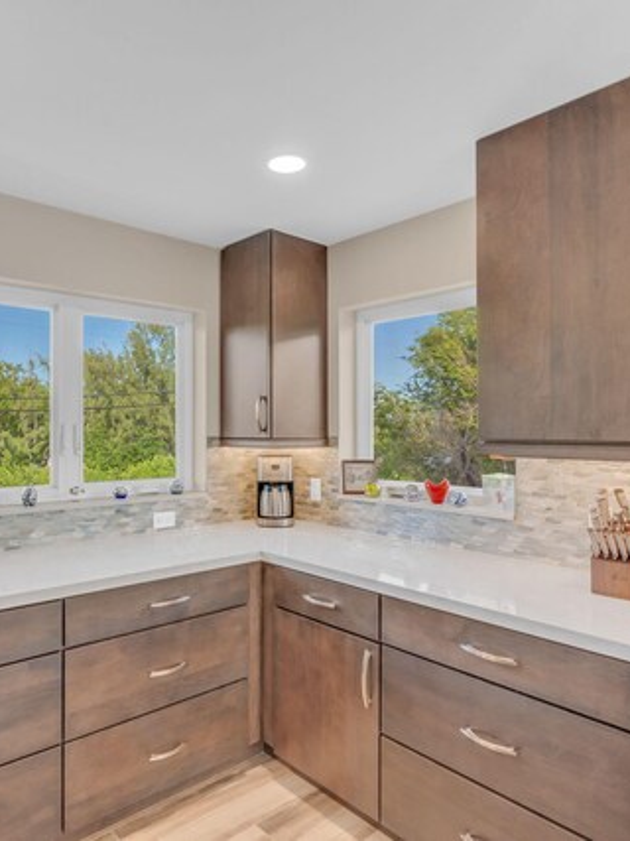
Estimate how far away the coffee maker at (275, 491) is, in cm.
301.0
